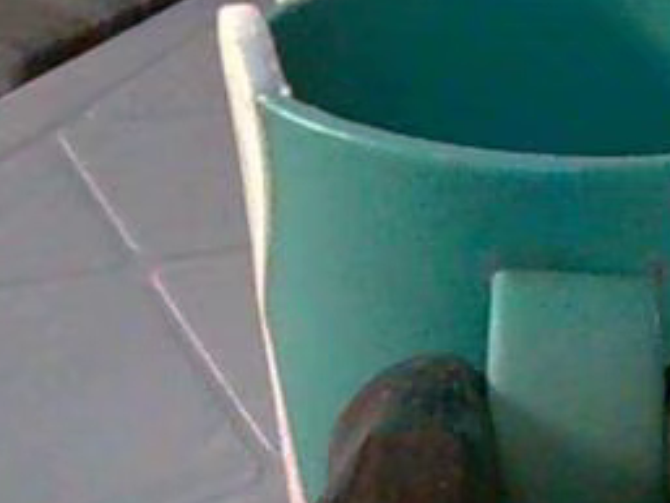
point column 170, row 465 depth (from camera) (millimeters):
251
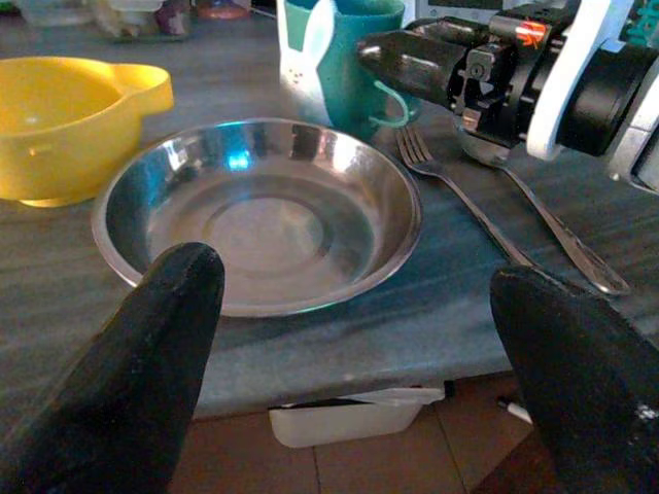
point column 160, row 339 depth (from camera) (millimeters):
65
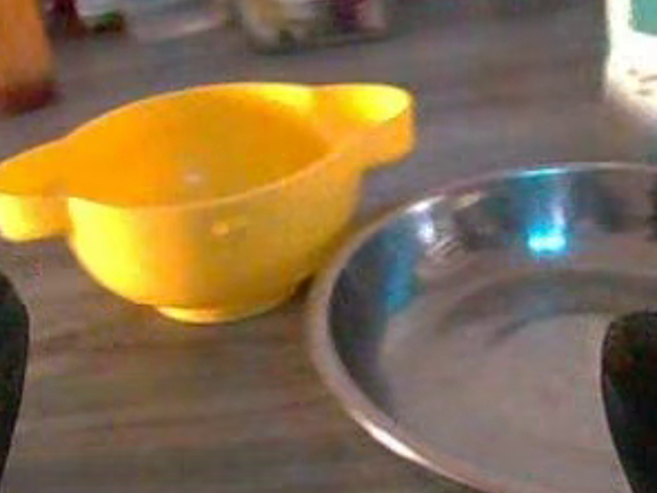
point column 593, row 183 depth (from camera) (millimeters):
299
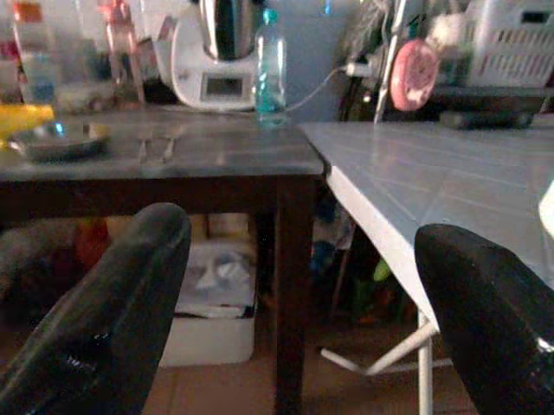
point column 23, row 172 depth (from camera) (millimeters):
506
